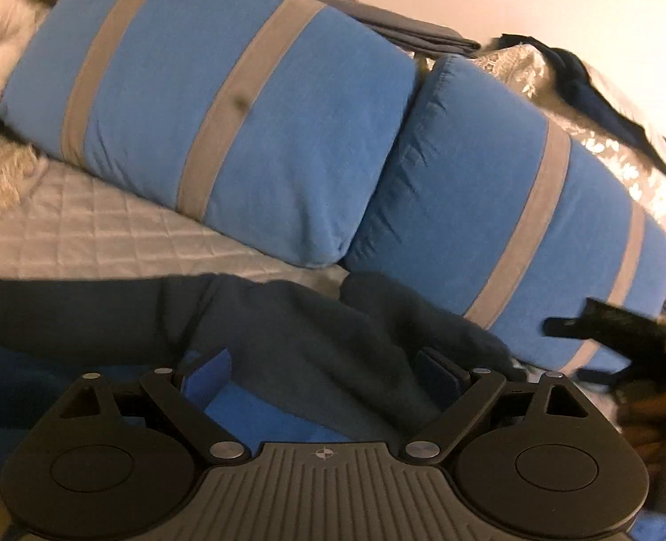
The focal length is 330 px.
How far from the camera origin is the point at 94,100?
0.863ft

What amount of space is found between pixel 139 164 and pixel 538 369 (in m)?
0.59

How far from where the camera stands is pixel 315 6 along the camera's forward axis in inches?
11.39

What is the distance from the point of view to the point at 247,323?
8.82 inches

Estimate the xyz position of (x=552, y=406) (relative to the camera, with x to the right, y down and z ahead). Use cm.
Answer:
(6.3, 3.8, 7.3)

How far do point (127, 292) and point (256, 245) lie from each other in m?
0.17

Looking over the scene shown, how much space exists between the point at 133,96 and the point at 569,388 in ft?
1.35

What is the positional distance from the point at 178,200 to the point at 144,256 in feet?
0.28

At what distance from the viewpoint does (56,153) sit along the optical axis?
0.950ft

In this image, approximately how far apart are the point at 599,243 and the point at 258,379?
453 millimetres

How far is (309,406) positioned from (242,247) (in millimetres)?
211

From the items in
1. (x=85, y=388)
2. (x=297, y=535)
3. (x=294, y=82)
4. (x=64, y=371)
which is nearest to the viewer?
(x=297, y=535)

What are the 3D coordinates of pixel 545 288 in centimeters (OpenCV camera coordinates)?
(27.3, 2.1, 36.0)

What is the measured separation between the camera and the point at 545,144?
32.6 centimetres

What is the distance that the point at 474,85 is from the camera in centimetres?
31.9

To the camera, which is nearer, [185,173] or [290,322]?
[290,322]

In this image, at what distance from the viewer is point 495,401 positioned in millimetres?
77

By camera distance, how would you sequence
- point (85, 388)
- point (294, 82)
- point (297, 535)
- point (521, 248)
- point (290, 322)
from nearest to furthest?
point (297, 535) → point (85, 388) → point (290, 322) → point (294, 82) → point (521, 248)

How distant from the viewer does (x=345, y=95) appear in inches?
12.41

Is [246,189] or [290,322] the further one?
[246,189]

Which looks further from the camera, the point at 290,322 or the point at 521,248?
the point at 521,248

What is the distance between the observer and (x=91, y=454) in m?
0.05

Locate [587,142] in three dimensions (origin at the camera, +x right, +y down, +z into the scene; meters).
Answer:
(0.431, -0.220, 0.404)
